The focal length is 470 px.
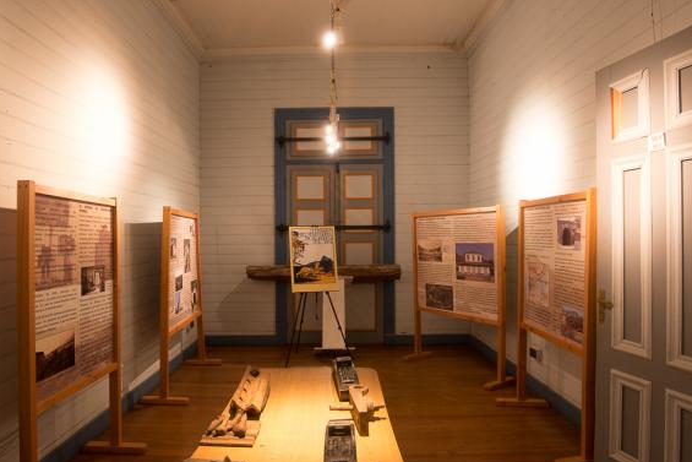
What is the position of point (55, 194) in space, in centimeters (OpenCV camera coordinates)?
(-154, -19, 241)

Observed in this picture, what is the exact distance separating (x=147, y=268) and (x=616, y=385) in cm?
385

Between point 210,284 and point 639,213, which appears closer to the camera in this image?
point 639,213

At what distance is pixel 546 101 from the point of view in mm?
4162

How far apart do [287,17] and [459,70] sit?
2397mm

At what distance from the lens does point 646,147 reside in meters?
2.63

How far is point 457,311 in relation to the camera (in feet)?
16.7

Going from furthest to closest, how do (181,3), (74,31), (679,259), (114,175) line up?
1. (181,3)
2. (114,175)
3. (74,31)
4. (679,259)

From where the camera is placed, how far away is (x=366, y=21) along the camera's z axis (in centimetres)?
546

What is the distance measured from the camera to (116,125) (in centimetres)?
376

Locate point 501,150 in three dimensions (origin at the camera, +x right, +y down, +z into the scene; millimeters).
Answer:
(1670, -874, 5211)

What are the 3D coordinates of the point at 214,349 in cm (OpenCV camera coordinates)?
(-169, 153, 596)

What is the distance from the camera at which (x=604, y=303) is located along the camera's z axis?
295 centimetres

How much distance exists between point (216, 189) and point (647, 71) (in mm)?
4875

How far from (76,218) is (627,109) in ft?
10.6

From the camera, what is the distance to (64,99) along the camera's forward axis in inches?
118

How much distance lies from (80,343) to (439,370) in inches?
142

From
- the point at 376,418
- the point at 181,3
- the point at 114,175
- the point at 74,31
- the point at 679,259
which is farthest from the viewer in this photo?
the point at 181,3

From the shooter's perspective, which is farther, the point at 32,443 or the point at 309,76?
the point at 309,76

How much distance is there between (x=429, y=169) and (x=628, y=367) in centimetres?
390

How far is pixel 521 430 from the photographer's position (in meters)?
3.61

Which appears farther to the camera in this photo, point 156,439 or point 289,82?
point 289,82

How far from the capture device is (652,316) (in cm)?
260
